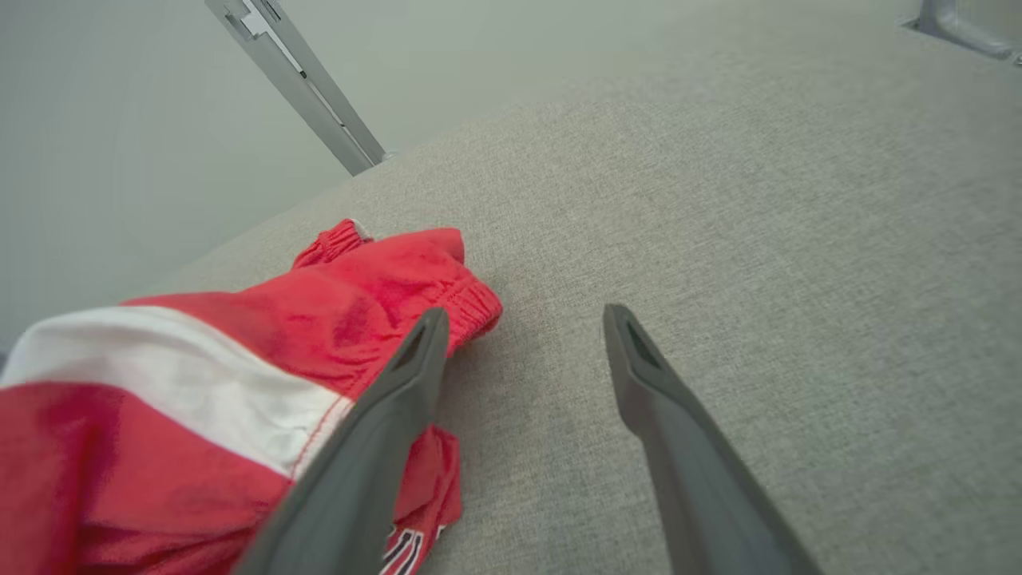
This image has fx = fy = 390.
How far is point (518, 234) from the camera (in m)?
0.214
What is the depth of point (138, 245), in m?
0.699
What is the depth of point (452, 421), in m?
0.161
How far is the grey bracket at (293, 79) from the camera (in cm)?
57.3
